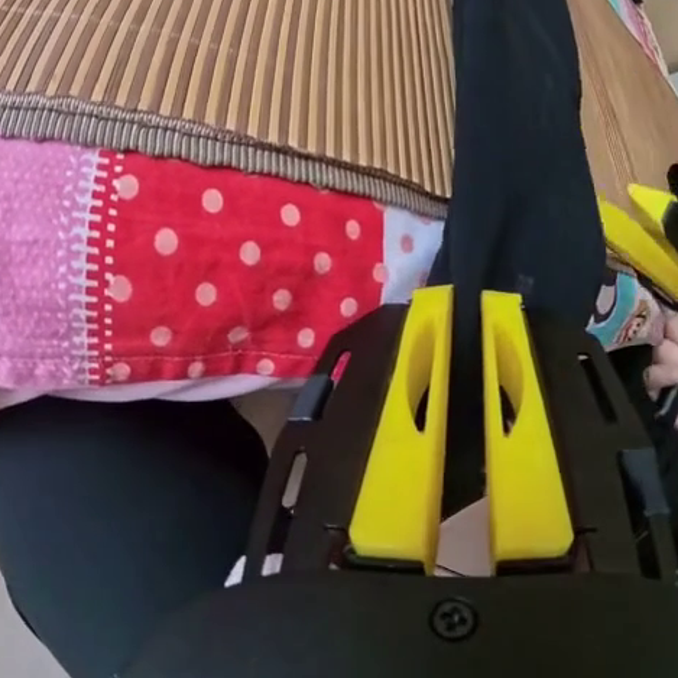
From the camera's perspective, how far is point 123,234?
13.4 cm

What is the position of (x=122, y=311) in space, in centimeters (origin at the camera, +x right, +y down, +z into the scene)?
(-7.9, -0.8, 14.1)

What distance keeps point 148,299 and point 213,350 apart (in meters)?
0.033

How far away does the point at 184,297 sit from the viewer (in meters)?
0.150

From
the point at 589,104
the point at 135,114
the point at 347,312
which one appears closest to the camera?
the point at 135,114

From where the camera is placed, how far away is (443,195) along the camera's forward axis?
0.661 feet

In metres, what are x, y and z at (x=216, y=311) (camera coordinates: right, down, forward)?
(-0.047, -0.010, 0.157)

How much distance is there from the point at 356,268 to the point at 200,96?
0.310 ft

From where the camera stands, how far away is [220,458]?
21.6cm

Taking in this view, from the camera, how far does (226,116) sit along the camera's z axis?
0.472 feet

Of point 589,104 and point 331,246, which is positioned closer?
point 331,246

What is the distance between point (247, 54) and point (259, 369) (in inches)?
5.20

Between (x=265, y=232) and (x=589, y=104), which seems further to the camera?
(x=589, y=104)

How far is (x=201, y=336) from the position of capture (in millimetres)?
159

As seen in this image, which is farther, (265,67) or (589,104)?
(589,104)

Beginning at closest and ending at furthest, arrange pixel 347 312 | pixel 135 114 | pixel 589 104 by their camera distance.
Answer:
1. pixel 135 114
2. pixel 347 312
3. pixel 589 104

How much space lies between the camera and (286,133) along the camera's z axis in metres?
0.156

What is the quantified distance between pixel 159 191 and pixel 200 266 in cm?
3.0

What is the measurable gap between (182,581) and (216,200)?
17.0 centimetres

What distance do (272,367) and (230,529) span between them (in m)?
0.092

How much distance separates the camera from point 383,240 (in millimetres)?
180

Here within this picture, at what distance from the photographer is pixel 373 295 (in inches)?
7.14

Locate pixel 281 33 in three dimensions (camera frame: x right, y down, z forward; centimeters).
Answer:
(-3.6, -13.4, 15.7)
